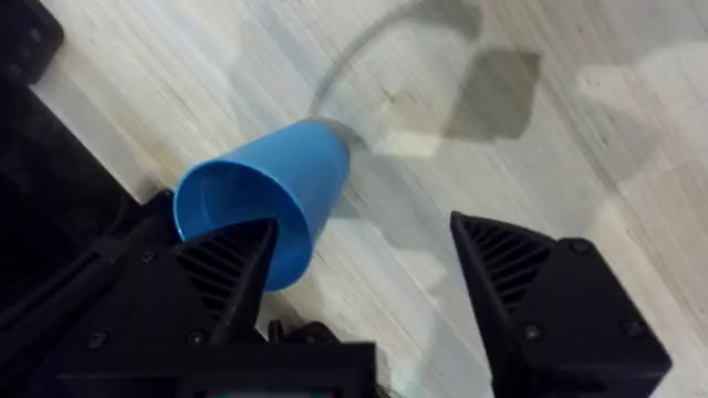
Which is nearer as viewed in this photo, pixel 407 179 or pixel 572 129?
pixel 572 129

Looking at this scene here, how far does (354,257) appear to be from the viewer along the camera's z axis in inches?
12.65

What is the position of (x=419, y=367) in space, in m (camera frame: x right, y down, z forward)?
(0.054, 0.153, 0.355)

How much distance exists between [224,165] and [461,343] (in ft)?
0.775

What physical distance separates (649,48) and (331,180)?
0.613 feet

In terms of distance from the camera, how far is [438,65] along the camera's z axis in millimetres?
246

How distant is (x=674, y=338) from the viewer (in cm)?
28.4

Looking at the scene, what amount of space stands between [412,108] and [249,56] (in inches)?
4.52

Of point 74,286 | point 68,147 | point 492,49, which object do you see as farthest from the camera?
point 68,147

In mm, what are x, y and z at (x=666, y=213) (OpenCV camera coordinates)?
(191, 13, 250)

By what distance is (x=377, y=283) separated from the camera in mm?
327

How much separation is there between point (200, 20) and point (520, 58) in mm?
205

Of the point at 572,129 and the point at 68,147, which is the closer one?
the point at 572,129

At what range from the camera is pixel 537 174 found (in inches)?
10.19

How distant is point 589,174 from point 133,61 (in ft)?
1.055

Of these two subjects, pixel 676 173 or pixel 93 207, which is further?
pixel 93 207

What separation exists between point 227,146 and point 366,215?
0.118 m

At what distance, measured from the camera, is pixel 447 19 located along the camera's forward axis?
0.768 ft

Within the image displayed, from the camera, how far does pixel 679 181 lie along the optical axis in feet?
0.789

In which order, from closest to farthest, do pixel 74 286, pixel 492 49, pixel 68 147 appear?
pixel 492 49 → pixel 74 286 → pixel 68 147

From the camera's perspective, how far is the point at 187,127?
308 millimetres

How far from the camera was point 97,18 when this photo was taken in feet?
0.940

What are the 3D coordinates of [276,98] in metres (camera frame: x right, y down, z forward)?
(-0.057, -0.066, 0.281)
